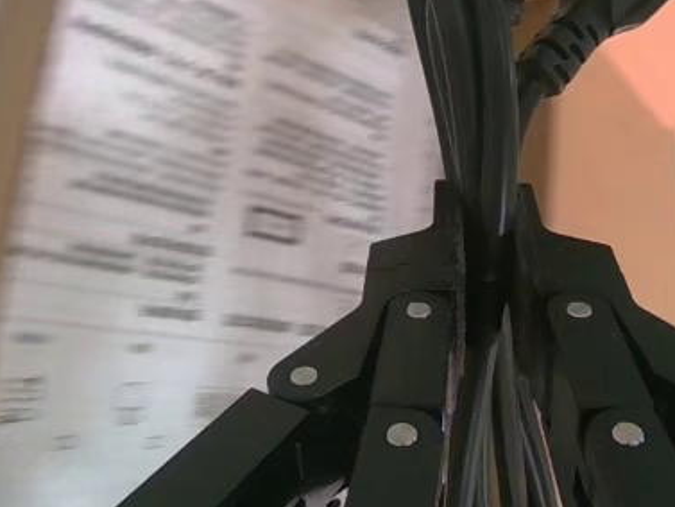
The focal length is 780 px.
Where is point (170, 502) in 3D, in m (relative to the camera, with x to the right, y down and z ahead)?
(-0.017, 0.026, 0.087)

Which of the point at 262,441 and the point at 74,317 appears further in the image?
the point at 74,317

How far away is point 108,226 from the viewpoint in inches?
8.82

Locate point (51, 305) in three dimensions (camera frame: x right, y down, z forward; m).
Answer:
(-0.073, 0.013, 0.213)

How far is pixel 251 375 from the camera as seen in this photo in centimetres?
25.3

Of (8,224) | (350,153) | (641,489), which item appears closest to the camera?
(641,489)

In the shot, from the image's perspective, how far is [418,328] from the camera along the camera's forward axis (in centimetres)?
10.7

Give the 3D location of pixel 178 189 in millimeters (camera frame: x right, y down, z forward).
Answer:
(-46, -19, 237)

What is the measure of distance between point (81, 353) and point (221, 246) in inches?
2.06

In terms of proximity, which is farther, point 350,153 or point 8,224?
point 350,153

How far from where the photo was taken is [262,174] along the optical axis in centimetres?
25.7

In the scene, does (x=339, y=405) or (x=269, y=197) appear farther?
(x=269, y=197)

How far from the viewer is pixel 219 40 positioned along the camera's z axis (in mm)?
248

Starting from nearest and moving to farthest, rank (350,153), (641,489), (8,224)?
(641,489) < (8,224) < (350,153)

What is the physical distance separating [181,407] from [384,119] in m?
0.13

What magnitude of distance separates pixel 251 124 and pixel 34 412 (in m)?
0.10

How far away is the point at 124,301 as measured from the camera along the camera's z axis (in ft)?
0.74

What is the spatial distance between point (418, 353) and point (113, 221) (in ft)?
0.47

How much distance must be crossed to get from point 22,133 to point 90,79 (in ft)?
0.08

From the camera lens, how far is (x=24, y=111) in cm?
21.0

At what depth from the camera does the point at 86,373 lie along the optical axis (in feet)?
0.71

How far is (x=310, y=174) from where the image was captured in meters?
0.27

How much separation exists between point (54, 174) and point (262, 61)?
7.8 centimetres
